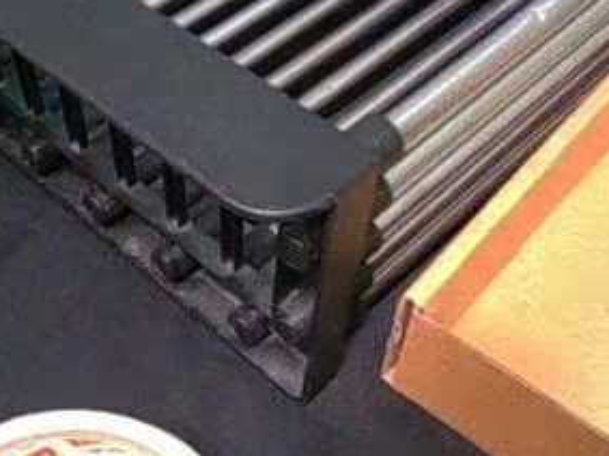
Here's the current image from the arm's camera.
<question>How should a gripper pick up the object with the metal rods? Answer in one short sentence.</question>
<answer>Grip it firmly by its solid black end piece and lift it slowly, keeping it level.</answer>
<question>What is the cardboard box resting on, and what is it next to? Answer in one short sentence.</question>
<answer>The cardboard box is on a dark surface, next to a rack of metal rods.</answer>
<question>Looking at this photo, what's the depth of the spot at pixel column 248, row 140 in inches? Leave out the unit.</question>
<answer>6.9</answer>
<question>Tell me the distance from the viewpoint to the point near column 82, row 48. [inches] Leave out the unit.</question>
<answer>7.6</answer>
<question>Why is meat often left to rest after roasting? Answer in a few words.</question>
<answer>So it keeps its juices</answer>
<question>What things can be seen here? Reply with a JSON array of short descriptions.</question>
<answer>["rack with metal rods and a black end piece", "cardboard box", "round white-rimmed object", "dark surface"]</answer>
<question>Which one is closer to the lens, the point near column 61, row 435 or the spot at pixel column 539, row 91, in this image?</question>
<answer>point near column 61, row 435</answer>
